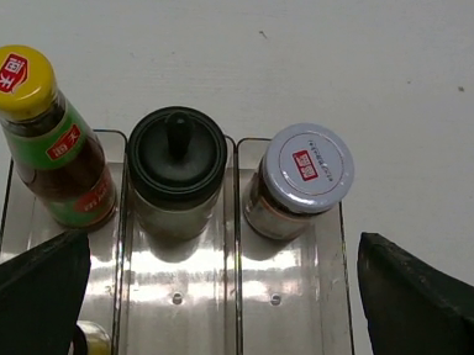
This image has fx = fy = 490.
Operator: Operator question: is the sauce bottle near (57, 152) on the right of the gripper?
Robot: Nope.
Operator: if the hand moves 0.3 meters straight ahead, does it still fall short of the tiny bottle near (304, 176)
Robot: Nope.
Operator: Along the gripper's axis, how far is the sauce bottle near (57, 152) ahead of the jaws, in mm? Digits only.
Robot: 93
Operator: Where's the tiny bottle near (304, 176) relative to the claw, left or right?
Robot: right
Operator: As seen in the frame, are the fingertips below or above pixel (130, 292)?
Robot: Above.
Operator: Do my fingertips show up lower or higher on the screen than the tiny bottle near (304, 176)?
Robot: Lower.
